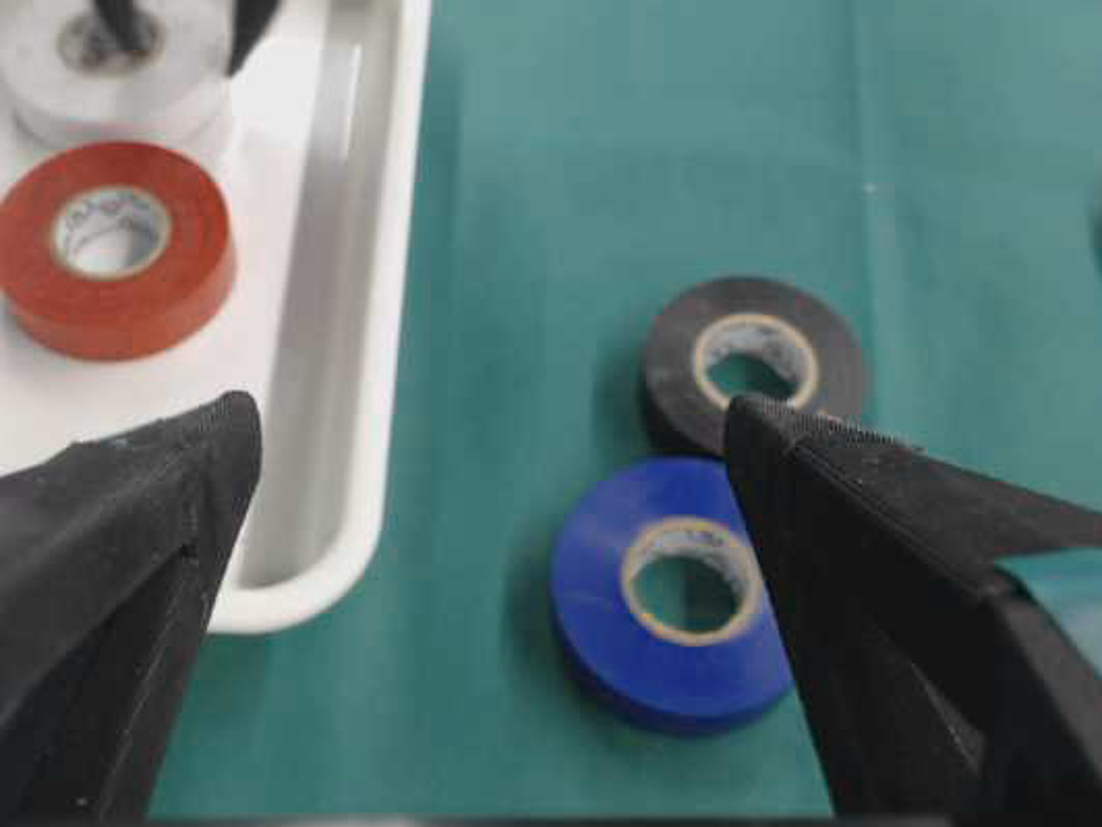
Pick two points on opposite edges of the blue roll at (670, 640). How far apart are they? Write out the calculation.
Real size ≈ 7.4 cm
Edges: (618, 475), (700, 732)
Size in pixels = √((700 - 618)² + (732 - 475)²) = 270 px
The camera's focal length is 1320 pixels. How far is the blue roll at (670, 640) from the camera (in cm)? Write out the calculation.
Depth = focal length × real size / size in pixels = 1320 × 7.4 / 270 = 36.2 cm
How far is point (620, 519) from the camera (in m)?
0.368
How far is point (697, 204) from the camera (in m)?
0.454
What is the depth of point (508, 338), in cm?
42.3
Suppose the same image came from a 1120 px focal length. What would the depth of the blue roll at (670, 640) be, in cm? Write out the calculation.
Depth = focal length × real size / size in pixels = 1120 × 7.4 / 270 = 30.7 cm
